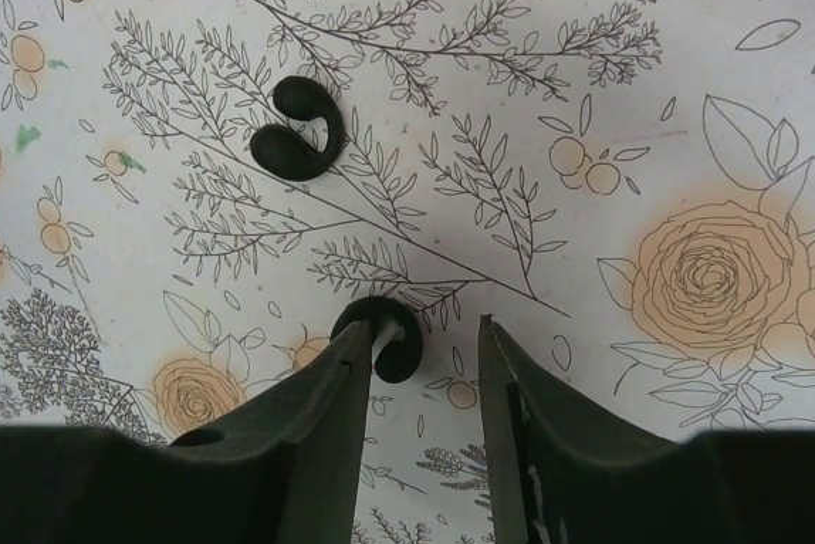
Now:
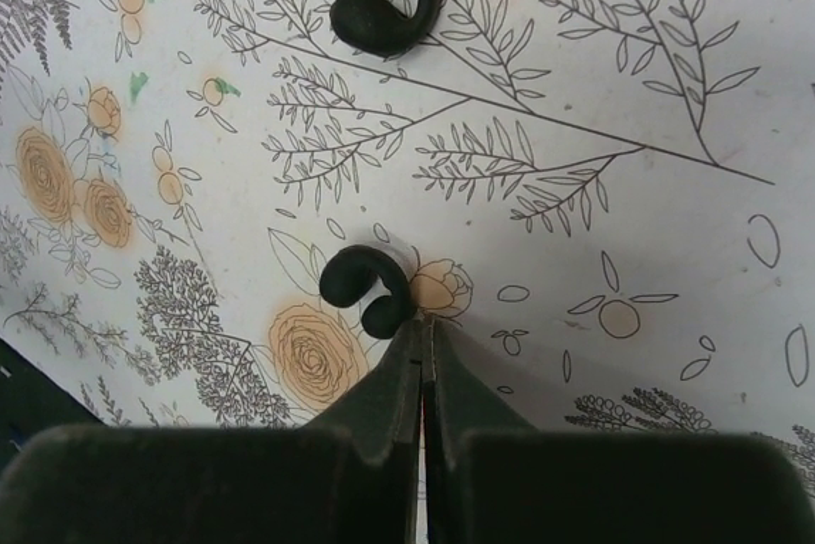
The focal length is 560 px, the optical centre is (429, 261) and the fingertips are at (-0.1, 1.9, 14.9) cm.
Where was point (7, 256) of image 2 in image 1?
out of view
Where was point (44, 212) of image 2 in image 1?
out of view
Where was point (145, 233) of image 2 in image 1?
[19, 275]
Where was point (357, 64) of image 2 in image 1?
[265, 173]
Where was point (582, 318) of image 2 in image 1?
[435, 392]
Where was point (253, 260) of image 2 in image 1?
[144, 315]
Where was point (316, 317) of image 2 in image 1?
[205, 370]
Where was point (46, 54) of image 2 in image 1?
out of view
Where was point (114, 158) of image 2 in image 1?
out of view
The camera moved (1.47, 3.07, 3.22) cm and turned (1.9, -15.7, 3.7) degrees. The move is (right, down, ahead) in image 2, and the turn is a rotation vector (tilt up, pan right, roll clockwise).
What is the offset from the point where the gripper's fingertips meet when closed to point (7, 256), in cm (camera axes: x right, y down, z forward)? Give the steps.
Match in image 1: out of view, so can't triangulate
Estimated depth: about 26.5 cm
Right of the camera: about -20.2 cm
Down from the camera: about -0.3 cm
Offset = (right, down, depth) - fingertips = (-20.2, -0.3, 26.5) - (-0.1, 1.9, 14.9) = (-20.1, -2.2, 11.6) cm
Between the fingers? no
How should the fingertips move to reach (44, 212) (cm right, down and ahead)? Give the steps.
Match in image 1: out of view, so can't triangulate
Estimated depth: about 23.6 cm
Right of the camera: about -16.4 cm
Down from the camera: about -2.1 cm
Offset = (right, down, depth) - fingertips = (-16.4, -2.1, 23.6) - (-0.1, 1.9, 14.9) = (-16.3, -4.0, 8.7) cm
Between the fingers? no
